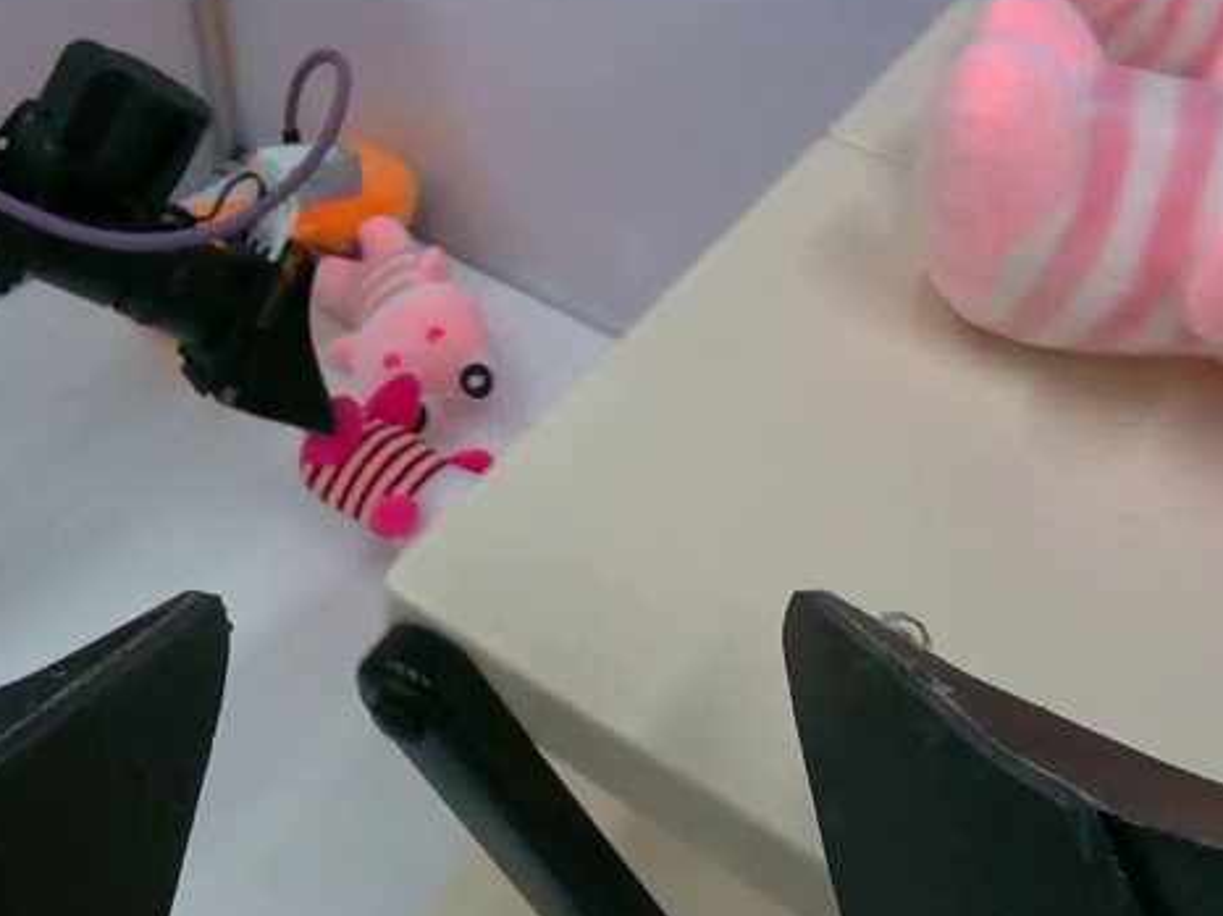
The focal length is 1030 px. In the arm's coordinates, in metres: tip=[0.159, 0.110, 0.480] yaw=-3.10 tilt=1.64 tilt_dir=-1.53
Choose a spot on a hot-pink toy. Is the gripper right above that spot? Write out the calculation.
Hot-pink toy: pixel (1116, 208)
Going straight down, the gripper lands at: (489, 802)
Gap right in the picture ~ 0.129 m
Gap up in the picture ~ 0.103 m
Picture right, in the arm's axes = (cos(yaw), sin(yaw)) = (cos(-3.10), sin(-3.10)) = (-0.999, -0.042)
Picture up, in the arm's axes = (-sin(yaw), cos(yaw)) = (0.042, -0.999)
Move = gap right * picture right + gap up * picture up = 0.129 * (-0.999, -0.042) + 0.103 * (0.042, -0.999) = (-0.125, -0.108) m
Target = tip + move = (0.159, 0.110) + (-0.125, -0.108) = (0.034, 0.002) m
Length of the move = sqrt((-0.125)**2 + (-0.108)**2) = 0.165 m
Lined up (within 0.02 m)? 0.165 >= 0.02, so no
